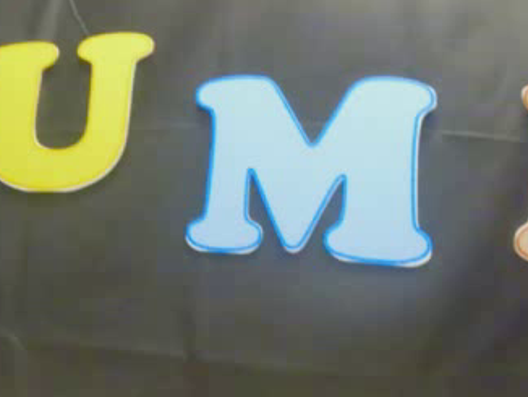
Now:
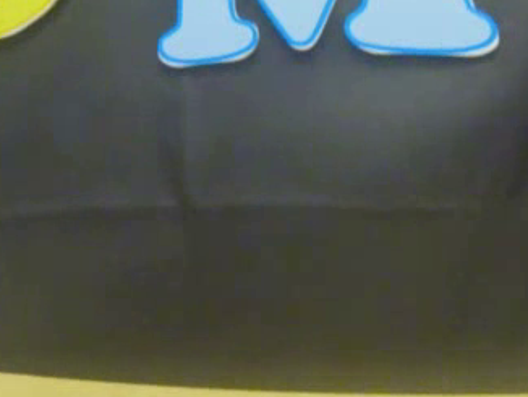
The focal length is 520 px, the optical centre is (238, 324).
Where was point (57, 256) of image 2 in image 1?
[85, 378]
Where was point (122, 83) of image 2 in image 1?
[155, 252]
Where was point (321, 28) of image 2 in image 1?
[307, 236]
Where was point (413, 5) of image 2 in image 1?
[375, 225]
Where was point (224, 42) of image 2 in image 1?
[236, 237]
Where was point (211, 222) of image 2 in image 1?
[209, 369]
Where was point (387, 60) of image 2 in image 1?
[350, 266]
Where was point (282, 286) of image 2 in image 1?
out of view
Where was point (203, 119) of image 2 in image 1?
[213, 293]
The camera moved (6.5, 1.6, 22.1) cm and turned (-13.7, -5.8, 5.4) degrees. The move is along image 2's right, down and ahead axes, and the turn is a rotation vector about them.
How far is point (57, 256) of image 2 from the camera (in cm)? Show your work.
Match in image 1: (85, 378)
Lens distortion: too large to triangulate
Depth ~ 63.2 cm
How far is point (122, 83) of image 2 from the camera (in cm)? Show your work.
Match in image 1: (155, 252)
Lens distortion: too large to triangulate
Depth ~ 53.0 cm
